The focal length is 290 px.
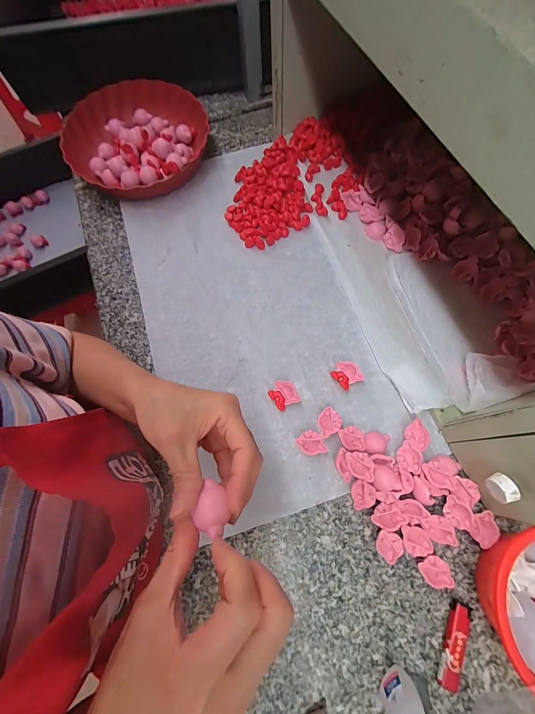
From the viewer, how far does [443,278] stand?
1.380 feet

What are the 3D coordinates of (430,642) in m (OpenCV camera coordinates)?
(0.170, 0.298, 0.305)

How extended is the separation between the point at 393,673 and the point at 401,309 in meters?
0.405

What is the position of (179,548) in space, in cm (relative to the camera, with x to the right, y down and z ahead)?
(-5.4, 11.8, 18.0)

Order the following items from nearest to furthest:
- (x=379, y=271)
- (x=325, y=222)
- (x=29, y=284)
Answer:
1. (x=379, y=271)
2. (x=325, y=222)
3. (x=29, y=284)

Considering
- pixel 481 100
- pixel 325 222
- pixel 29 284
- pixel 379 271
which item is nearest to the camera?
pixel 481 100

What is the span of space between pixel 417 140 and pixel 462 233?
18.7 centimetres

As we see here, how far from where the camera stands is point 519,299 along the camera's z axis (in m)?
0.392

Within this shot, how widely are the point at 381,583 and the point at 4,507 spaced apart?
1.176ft

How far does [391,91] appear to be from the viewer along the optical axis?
1.531ft

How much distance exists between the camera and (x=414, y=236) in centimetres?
43.3

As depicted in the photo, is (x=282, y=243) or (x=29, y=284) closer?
(x=282, y=243)

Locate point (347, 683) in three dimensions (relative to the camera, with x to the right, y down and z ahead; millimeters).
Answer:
(81, 331, 296)

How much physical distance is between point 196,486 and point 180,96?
65.8 cm

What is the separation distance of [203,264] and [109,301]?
155mm

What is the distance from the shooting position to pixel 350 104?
0.499m

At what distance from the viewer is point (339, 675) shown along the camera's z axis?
298 mm

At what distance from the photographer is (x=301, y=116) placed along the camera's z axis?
0.520m

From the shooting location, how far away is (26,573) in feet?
0.600

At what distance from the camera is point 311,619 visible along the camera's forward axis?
1.029ft

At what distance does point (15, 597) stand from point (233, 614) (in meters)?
0.139

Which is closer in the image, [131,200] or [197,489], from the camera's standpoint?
[197,489]

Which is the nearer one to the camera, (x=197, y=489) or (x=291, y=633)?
(x=197, y=489)
